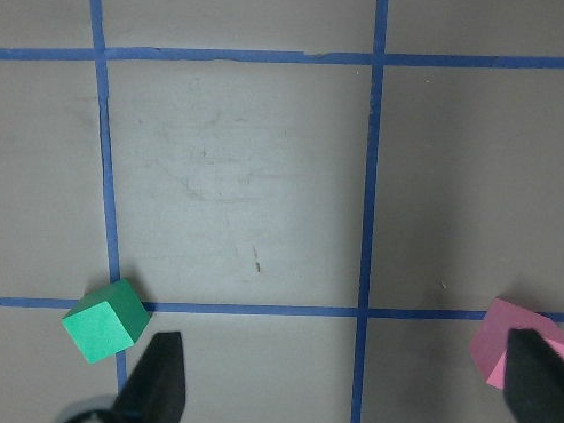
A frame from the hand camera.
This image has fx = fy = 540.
Q1. How far off is the spot at pixel (x=433, y=369) from whoever took this picture? (in mm)
A1. 527 millimetres

Q2. What's the range from the camera to the spot at pixel (x=32, y=304)? (in mm)
A2. 531 millimetres

Q3. What distance is there between the spot at pixel (x=355, y=359) and the spot at pixel (x=32, y=304)? (in mm)
A3. 320 millimetres

Q4. How far is it from the spot at pixel (x=312, y=182) over to the spot at pixel (x=388, y=260)? (in mm)
A4. 103 millimetres

Q5. Please give distance of the spot at pixel (x=121, y=356) from the spot at pixel (x=500, y=145). (in mm)
A5. 415 millimetres

Q6. Quick one: depth of the spot at pixel (x=388, y=260)? (in mm)
A6. 500 millimetres

Q7. Tell me the distance between the camera and the spot at pixel (x=121, y=356). (in mm)
A7. 543 millimetres

